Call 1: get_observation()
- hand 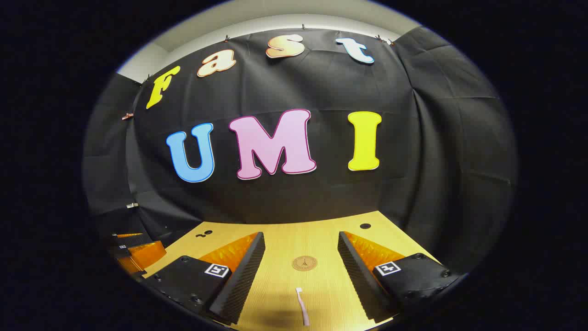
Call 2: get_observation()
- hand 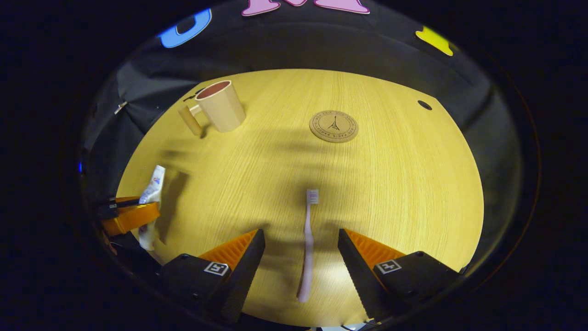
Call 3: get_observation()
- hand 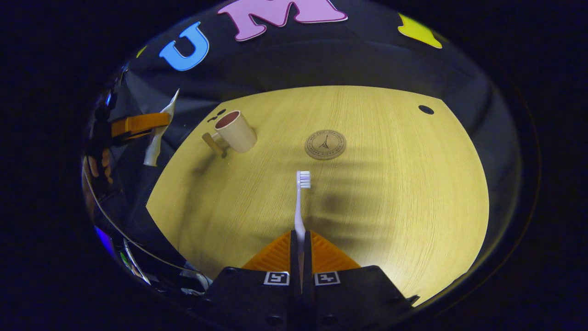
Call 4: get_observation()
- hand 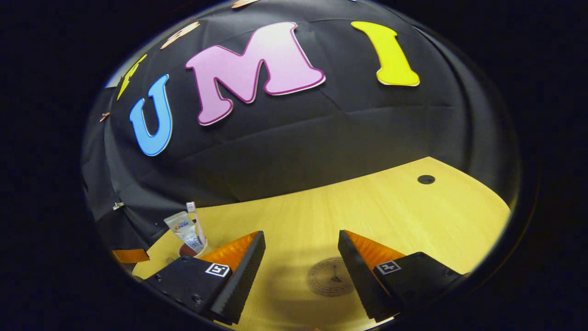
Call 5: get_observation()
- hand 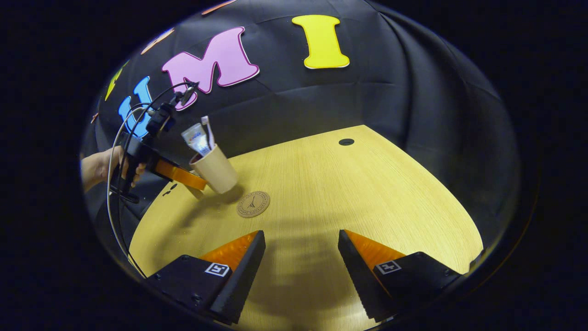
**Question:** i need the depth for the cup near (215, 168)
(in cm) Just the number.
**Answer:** 26.2

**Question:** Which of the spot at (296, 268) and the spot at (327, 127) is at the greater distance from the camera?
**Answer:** spot at (327, 127)

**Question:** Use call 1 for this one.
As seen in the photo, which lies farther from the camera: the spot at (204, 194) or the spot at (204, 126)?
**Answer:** spot at (204, 194)

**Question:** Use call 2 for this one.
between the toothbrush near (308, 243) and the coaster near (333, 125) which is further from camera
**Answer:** coaster

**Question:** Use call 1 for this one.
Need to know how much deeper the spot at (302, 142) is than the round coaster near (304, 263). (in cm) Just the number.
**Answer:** 19.5

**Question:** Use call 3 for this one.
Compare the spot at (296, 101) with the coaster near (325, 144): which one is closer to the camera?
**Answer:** coaster near (325, 144)

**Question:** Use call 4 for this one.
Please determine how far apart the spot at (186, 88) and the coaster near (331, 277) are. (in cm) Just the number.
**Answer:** 61.9

